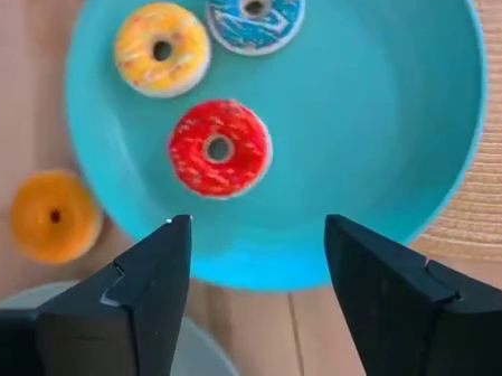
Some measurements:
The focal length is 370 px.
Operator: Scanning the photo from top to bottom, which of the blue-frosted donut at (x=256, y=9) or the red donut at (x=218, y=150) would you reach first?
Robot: the blue-frosted donut
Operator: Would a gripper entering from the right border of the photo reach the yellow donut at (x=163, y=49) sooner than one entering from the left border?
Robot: no
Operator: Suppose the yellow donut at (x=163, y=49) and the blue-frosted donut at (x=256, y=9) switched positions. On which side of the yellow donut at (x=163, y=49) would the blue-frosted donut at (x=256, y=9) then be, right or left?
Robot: left
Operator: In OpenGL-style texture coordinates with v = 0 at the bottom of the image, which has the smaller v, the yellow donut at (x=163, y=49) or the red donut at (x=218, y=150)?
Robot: the red donut
